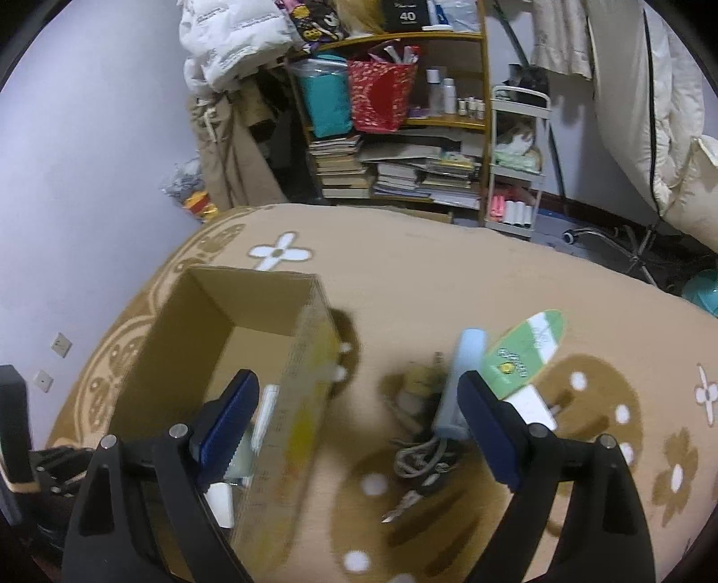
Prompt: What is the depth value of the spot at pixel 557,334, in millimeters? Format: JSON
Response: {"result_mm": 231}

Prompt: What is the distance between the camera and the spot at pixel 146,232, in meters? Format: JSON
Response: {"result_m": 0.925}

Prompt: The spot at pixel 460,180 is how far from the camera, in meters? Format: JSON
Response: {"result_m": 0.900}

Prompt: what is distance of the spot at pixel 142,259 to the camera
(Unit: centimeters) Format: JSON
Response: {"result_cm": 94.0}

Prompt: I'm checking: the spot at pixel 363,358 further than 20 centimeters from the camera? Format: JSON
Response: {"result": true}

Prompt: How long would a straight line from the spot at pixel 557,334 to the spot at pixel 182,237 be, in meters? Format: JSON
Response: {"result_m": 1.387}

